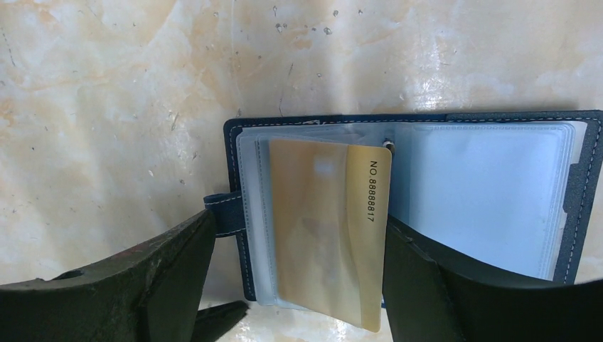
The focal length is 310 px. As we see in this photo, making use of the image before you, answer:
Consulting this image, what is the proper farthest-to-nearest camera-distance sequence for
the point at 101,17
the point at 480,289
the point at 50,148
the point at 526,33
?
the point at 50,148, the point at 101,17, the point at 526,33, the point at 480,289

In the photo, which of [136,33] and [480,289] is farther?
[136,33]

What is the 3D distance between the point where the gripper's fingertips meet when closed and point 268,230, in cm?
1.5

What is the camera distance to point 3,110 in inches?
6.60

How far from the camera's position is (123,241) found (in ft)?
0.602

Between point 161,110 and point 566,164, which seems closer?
point 566,164

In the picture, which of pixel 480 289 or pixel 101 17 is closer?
pixel 480 289

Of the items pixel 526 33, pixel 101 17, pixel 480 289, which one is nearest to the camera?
pixel 480 289

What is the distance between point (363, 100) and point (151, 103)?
0.104 metres

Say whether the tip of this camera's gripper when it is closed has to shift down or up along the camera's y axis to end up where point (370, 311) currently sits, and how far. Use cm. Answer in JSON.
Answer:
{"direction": "down", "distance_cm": 4.1}

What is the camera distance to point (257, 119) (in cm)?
14.8

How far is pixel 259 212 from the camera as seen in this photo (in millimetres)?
151

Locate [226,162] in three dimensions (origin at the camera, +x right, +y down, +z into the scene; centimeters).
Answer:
(-3.9, -0.5, 15.8)

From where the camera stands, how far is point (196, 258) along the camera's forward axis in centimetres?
12.2

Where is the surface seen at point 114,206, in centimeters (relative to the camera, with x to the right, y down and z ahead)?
(-10.8, 1.9, 17.6)

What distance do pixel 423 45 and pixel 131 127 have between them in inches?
5.77

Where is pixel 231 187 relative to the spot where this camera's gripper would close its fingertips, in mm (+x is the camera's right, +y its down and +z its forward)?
(-33, -13, 11)

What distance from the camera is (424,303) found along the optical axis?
0.088 m

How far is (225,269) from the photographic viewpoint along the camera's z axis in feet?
0.585

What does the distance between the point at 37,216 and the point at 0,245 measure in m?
0.042

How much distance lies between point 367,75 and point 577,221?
0.112 meters

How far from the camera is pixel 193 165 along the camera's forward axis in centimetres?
16.1

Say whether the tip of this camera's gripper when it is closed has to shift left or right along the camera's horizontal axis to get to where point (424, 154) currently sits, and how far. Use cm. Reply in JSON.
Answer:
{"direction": "right", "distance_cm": 5.7}

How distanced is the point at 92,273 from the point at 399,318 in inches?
3.81

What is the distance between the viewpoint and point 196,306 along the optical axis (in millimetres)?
122

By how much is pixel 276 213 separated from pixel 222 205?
0.027 m

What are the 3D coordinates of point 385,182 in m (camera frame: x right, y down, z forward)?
(0.032, 0.004, 0.118)
